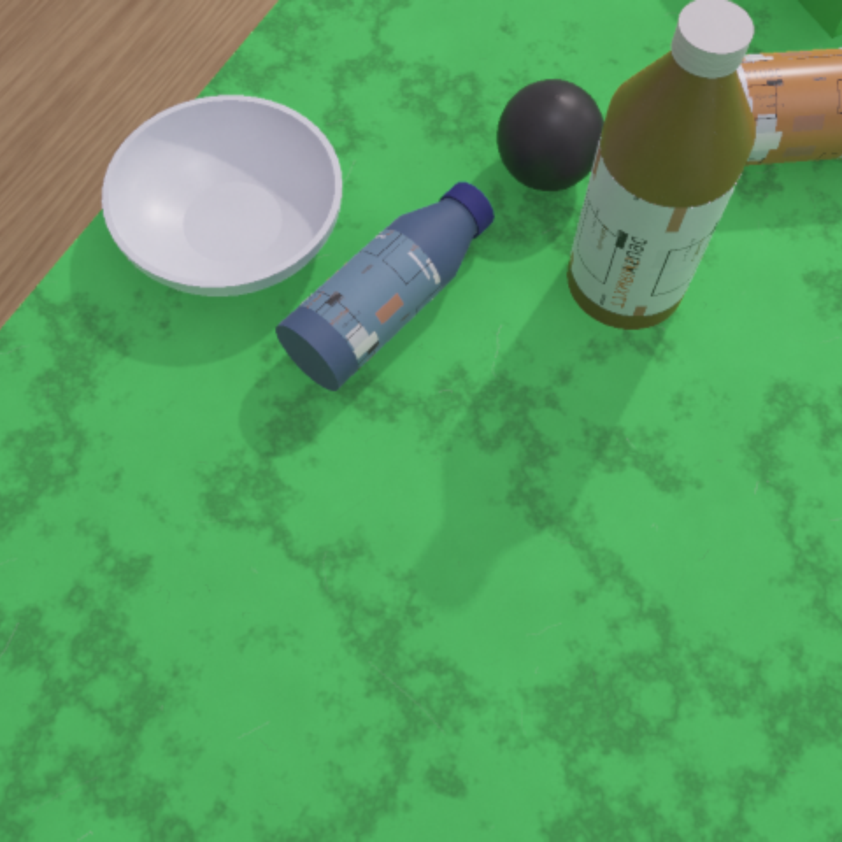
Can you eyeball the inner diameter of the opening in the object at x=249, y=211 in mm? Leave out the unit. 123
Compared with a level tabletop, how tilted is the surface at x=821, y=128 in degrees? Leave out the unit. 66
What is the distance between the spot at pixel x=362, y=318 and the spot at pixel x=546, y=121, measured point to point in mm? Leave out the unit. 151
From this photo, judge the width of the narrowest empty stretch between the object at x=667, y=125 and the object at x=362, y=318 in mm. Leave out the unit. 46
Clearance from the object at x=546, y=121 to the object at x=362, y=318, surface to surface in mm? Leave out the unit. 30
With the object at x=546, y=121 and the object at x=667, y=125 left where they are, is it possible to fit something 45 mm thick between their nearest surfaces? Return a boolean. false
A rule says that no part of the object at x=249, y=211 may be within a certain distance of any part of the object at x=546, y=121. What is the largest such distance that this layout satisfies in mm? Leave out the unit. 91
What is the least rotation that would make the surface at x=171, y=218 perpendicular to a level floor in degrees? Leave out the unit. 69
